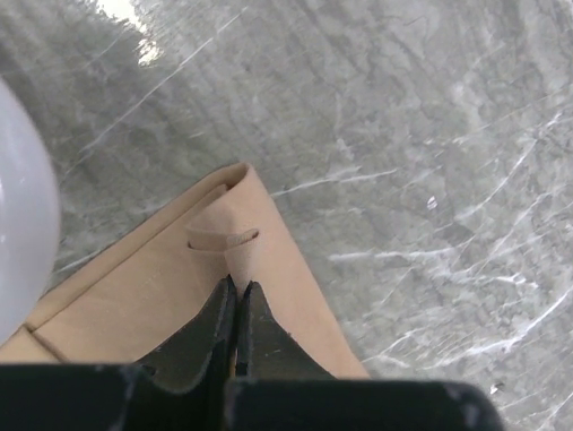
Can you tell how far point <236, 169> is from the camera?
Roughly 20.3 centimetres.
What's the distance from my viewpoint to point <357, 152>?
Roughly 22.4 centimetres.
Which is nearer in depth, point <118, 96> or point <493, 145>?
Point <118, 96>.
